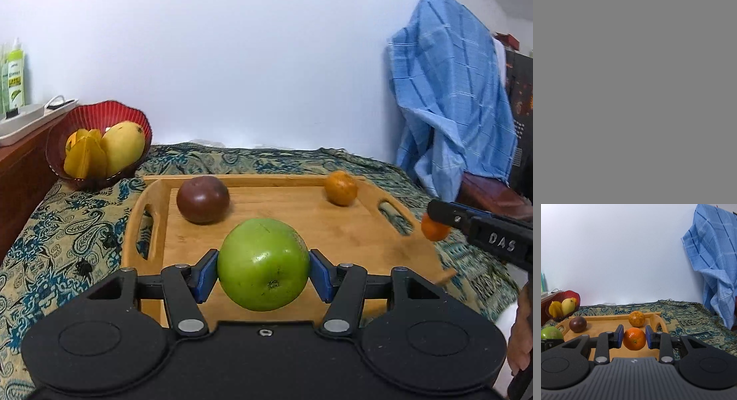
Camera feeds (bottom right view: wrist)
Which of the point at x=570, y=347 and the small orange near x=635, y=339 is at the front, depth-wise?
The closer one is the point at x=570, y=347.

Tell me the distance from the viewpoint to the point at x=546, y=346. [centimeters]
It's about 11.1 centimeters away.

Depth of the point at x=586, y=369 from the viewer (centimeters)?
4.5 centimeters, roughly.

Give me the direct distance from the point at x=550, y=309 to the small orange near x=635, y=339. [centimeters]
My estimate is 49.6 centimeters.

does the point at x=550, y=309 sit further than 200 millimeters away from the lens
yes

